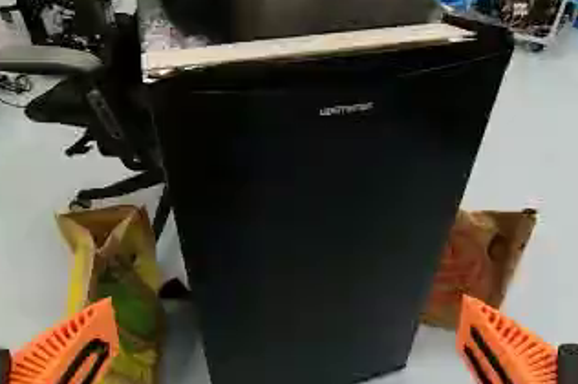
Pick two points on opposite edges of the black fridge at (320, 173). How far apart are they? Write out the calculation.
Actual size ≈ 45.1 cm
Opposite edges: (173, 203), (479, 142)
Size in pixels = sqrt((479 - 173)^2 + (203 - 142)^2) = 312 px
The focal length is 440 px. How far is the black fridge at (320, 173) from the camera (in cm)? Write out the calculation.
Distance from the camera = focal length * actual size / size in pixels = 440 * 45.1 / 312 = 63.6 cm
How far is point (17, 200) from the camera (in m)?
1.582
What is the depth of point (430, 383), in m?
1.049
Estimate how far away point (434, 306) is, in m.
1.143
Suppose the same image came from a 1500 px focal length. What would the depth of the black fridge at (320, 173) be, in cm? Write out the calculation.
Distance from the camera = focal length * actual size / size in pixels = 1500 * 45.1 / 312 = 216.8 cm
